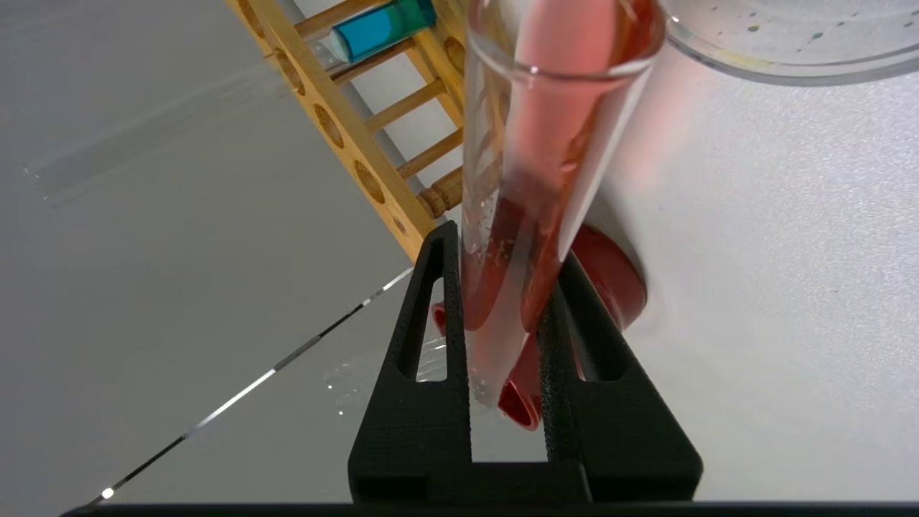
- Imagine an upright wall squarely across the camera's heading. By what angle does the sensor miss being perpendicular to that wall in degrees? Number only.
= 73
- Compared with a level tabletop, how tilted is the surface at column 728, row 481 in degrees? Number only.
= 0
